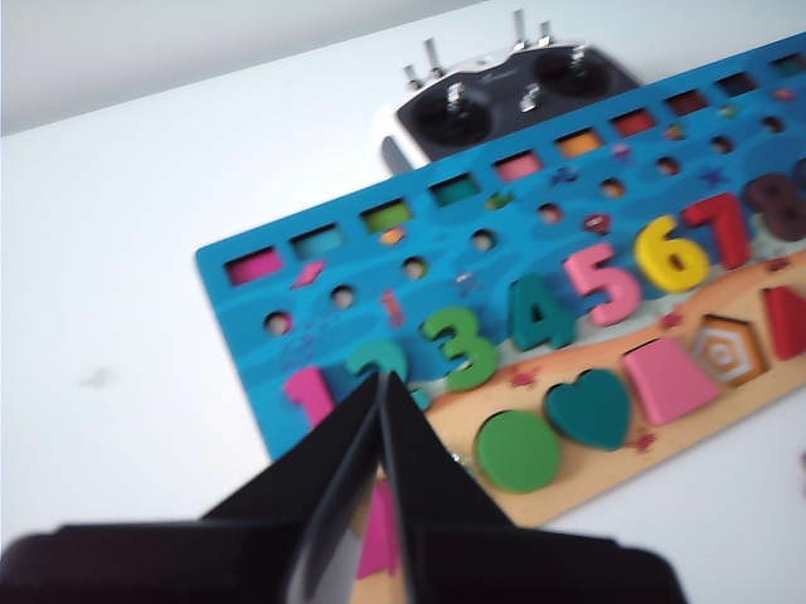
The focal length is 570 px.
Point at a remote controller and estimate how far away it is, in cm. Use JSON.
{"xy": [474, 101], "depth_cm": 35.0}
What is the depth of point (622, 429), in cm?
24.8
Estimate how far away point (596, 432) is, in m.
0.247
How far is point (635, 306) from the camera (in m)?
0.269
